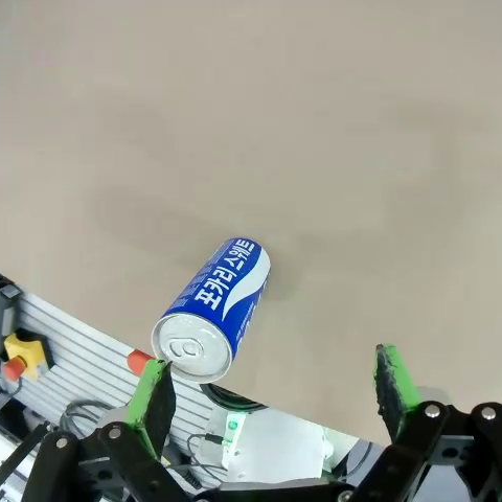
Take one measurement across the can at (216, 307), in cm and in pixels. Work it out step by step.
True span ≈ 4.9 cm
Edge pixels: (188, 284), (245, 331)
Apparent span = √((245 − 188)² + (331 − 284)²) = 74 px
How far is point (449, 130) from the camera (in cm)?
26.5
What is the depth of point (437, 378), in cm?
35.3
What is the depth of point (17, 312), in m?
0.615
